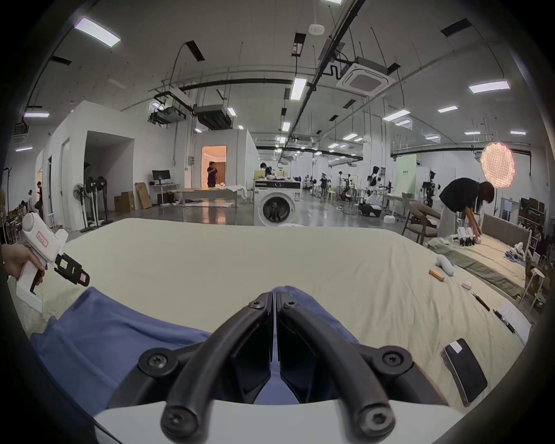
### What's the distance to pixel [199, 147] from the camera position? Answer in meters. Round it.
I'd estimate 6.13 meters.

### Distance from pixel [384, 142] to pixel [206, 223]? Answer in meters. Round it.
Around 7.59 meters, point to point.

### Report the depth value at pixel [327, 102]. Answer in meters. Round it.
Maybe 6.60 meters.

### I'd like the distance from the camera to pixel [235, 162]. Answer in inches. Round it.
I'd say 255 inches.

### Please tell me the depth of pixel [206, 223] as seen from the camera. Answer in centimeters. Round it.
I'd estimate 310 centimeters.

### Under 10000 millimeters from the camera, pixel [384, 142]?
Yes.

